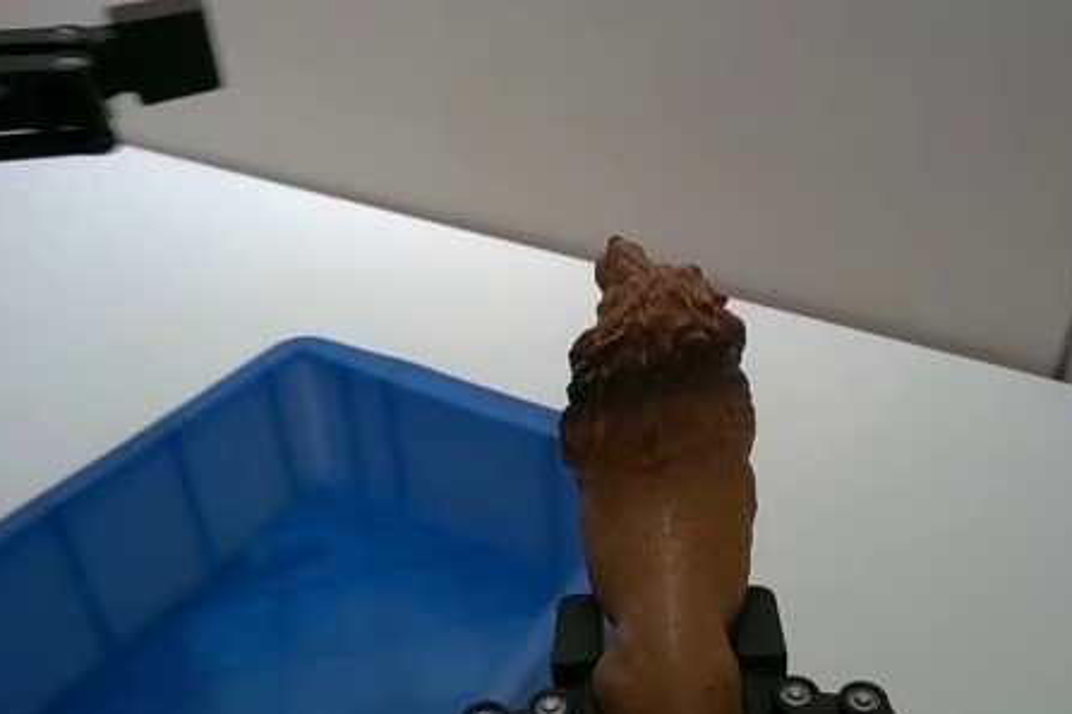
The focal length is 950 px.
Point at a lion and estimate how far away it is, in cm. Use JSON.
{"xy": [665, 482], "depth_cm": 15.7}
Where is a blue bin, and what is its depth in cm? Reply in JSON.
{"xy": [238, 504], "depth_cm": 37.2}
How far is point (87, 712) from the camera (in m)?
0.32
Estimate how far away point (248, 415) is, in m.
0.37
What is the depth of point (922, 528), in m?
0.41
